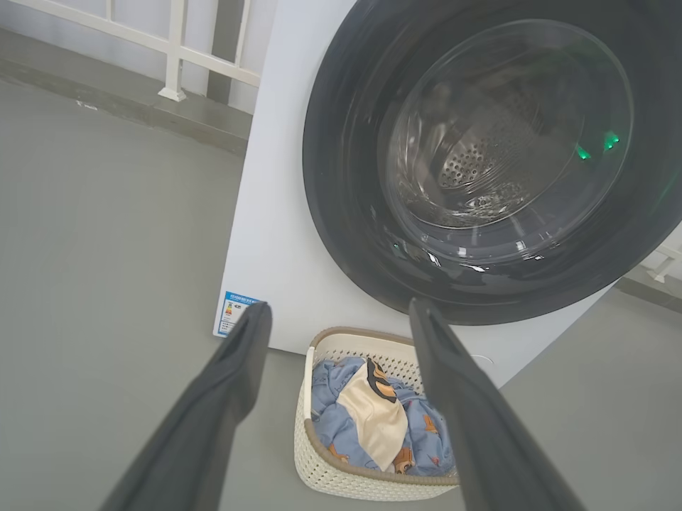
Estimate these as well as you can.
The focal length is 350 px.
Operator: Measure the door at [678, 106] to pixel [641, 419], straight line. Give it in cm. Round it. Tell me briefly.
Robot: About 87 cm, straight-line.
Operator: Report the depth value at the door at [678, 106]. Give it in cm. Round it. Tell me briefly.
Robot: Maybe 35 cm.
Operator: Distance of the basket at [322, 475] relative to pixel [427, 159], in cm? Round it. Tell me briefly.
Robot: roughly 42 cm
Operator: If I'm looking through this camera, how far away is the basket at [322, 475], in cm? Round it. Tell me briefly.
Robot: About 45 cm.
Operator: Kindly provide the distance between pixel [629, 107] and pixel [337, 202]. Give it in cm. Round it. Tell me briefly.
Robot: Best guess: 35 cm.
